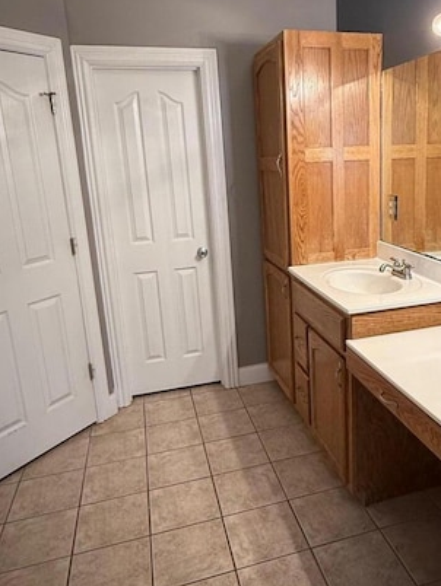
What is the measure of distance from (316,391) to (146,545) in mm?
910

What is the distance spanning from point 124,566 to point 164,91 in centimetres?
227

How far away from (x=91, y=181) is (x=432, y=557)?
2.36 m

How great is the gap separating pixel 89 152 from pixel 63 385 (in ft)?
4.04

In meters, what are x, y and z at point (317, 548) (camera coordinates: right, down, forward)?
(0.38, 0.94, 1.82)

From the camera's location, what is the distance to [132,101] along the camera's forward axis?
271cm

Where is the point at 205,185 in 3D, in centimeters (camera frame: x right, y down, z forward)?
(-6, -64, 289)

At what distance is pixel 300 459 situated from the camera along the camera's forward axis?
2339 mm

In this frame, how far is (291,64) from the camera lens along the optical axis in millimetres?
2196

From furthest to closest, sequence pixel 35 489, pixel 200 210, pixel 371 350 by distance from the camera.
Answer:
pixel 200 210
pixel 35 489
pixel 371 350

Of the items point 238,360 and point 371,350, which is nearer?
point 371,350

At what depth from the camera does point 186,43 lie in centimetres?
265

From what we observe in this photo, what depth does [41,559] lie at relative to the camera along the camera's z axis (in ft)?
6.58

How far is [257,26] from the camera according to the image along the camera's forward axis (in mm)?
2677

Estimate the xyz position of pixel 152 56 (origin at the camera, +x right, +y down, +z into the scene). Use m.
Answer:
(-0.34, -1.28, 2.63)

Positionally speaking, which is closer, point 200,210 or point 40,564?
point 40,564

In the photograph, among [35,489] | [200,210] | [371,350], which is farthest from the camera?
[200,210]

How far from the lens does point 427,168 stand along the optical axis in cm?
201

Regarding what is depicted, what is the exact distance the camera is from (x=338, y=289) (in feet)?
6.88

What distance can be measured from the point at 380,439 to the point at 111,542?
1.12 m

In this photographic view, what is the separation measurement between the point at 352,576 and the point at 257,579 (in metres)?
0.33

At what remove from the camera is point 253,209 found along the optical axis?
9.60ft

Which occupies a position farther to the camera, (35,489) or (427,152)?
(35,489)
